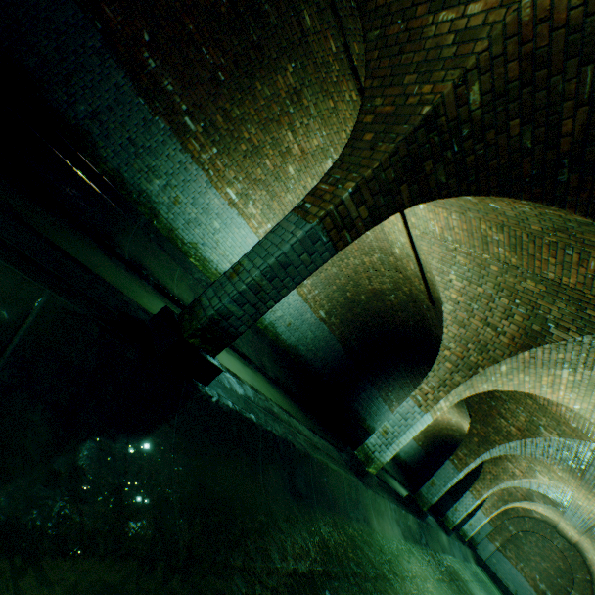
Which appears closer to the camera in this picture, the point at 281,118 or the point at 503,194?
the point at 503,194

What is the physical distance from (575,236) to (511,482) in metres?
13.1

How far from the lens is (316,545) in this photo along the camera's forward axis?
3.32 meters

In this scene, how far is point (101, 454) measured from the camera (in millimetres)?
1855

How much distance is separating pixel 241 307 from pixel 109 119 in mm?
5251

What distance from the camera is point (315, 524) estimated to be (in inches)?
143

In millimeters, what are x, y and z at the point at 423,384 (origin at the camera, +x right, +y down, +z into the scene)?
(2623, 1805, 6488)

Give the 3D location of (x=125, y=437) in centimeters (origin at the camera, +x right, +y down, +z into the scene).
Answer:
(-114, 94, 208)

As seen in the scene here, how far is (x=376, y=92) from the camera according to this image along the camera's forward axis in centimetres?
325

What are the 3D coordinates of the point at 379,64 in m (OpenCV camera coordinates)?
(0.85, -2.42, 3.27)

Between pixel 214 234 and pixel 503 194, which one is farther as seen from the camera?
pixel 214 234

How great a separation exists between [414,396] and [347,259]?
14.6 ft

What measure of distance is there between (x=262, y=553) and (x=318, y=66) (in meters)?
6.59

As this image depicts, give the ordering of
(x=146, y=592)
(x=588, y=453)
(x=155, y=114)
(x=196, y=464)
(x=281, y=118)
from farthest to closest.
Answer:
1. (x=588, y=453)
2. (x=281, y=118)
3. (x=155, y=114)
4. (x=196, y=464)
5. (x=146, y=592)

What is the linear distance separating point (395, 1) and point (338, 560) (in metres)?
5.88

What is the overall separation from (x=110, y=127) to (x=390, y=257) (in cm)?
700

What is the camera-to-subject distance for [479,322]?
238 inches

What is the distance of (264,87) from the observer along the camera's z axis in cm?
616

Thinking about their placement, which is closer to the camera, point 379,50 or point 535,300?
point 379,50

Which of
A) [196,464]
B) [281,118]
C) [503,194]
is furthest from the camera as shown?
[281,118]

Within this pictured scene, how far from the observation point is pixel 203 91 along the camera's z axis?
6172 millimetres

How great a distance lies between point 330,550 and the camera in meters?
3.50

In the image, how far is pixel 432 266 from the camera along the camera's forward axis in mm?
6787
